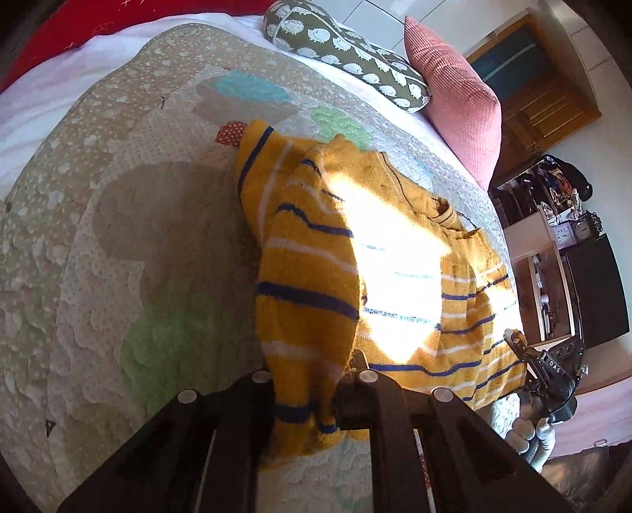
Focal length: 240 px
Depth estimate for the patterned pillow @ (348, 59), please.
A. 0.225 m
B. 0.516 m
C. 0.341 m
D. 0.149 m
C.
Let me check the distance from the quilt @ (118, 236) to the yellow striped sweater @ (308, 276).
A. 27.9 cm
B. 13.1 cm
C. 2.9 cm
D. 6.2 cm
B.
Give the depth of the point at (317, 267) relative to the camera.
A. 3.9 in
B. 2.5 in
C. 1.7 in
A.
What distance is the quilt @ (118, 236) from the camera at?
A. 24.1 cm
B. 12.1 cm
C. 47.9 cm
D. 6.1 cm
B.
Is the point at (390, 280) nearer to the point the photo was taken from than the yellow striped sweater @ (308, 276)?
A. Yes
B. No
B.
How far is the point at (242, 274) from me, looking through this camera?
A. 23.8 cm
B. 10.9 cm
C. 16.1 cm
C.
